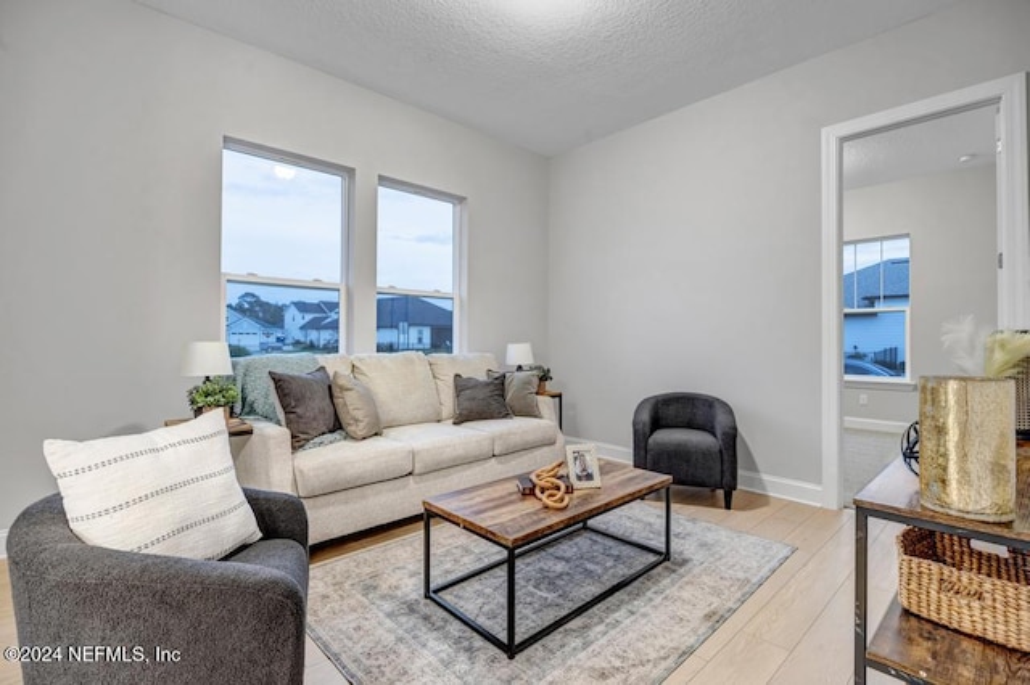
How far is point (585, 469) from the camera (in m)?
2.270
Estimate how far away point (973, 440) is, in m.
0.921
